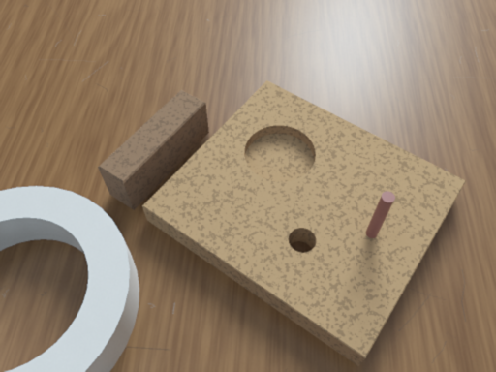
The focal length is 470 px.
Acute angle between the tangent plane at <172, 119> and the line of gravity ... 90°
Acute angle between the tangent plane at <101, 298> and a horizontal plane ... 0°
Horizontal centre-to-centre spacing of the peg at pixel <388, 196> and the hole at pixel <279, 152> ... 3 in
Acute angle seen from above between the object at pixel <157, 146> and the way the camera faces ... 35°
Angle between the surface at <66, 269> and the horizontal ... 0°
